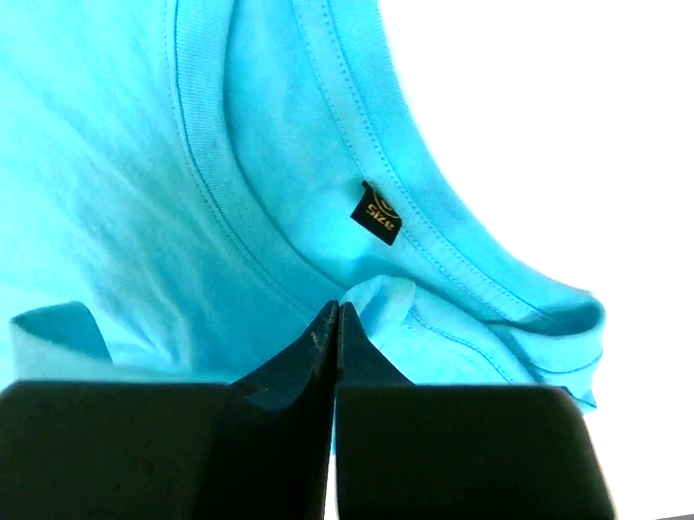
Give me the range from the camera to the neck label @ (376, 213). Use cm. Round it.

14 cm

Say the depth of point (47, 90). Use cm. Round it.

15 cm

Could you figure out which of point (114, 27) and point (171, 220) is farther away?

point (171, 220)

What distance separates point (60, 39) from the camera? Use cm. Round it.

14 cm

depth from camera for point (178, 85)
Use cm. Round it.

14 cm

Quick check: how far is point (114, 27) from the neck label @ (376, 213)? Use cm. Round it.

10 cm

